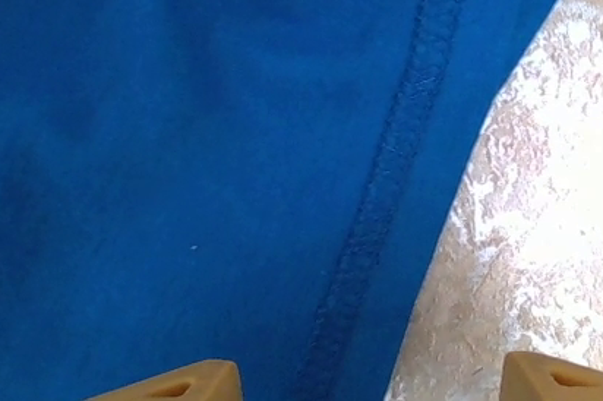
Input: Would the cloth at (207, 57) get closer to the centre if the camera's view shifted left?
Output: yes
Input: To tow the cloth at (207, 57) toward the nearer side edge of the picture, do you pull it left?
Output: yes
